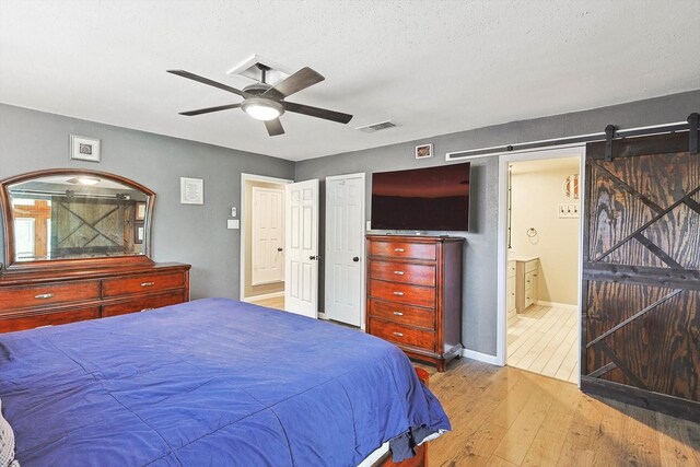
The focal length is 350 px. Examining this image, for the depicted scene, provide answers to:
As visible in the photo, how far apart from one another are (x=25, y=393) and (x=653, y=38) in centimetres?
328

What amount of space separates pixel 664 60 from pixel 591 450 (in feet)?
8.02

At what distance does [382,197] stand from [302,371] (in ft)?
10.1

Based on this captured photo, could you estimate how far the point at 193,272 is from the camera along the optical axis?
431cm

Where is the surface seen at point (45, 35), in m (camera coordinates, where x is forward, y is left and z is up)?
(1.92, 1.68, 1.09)

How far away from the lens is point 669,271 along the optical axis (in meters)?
2.59

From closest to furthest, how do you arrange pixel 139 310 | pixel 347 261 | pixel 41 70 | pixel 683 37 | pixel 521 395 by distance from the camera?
pixel 683 37 < pixel 41 70 < pixel 521 395 < pixel 139 310 < pixel 347 261

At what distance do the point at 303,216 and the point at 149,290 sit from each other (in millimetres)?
2249

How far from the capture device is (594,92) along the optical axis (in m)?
2.63

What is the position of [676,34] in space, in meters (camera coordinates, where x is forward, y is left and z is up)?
(1.85, -1.73, 1.06)

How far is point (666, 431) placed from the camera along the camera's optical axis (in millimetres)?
2369

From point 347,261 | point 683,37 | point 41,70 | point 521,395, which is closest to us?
point 683,37

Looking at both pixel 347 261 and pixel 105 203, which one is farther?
pixel 347 261

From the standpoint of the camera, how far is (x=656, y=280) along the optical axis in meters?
2.63

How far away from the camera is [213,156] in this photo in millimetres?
4461

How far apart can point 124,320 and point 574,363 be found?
3965 millimetres

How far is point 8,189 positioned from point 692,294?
219 inches

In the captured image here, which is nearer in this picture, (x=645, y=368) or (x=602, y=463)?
(x=602, y=463)

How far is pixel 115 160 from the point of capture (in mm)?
3646

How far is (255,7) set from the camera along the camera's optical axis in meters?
1.67

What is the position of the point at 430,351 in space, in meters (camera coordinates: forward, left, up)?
(3.40, -0.78, -1.15)

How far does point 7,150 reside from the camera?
10.0 ft
